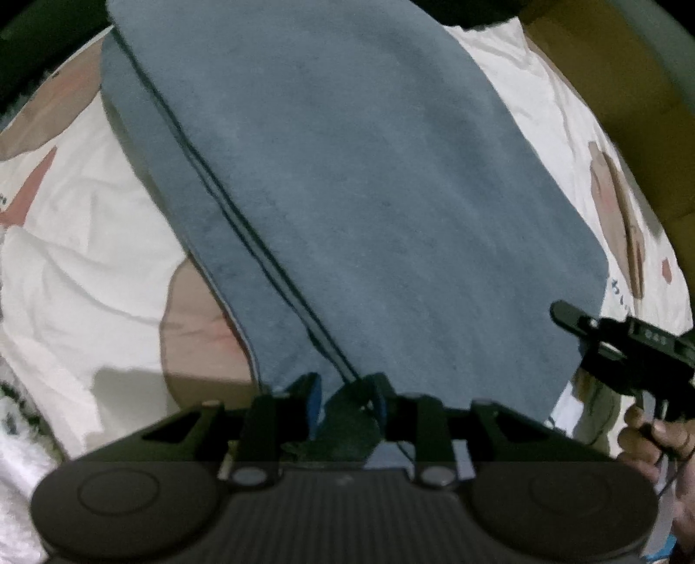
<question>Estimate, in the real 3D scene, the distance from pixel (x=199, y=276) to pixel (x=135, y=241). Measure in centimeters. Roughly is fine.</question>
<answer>5</answer>
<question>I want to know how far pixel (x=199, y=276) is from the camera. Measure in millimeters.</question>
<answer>174</answer>
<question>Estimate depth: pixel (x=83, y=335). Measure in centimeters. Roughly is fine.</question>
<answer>15</answer>
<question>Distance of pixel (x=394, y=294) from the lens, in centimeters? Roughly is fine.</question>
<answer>18</answer>
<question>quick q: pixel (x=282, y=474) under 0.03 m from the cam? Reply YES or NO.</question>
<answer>NO</answer>
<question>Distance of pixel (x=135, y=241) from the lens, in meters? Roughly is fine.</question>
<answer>0.17</answer>
